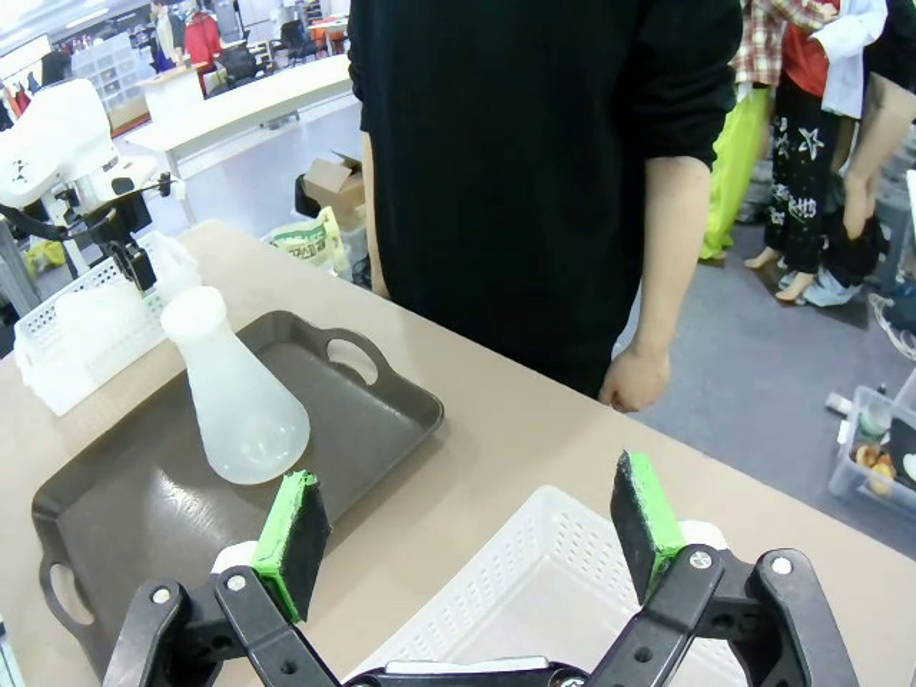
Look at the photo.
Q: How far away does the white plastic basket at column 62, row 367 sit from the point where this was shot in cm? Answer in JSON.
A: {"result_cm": 51.0}
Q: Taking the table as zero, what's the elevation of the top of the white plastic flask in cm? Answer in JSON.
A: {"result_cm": 17.9}
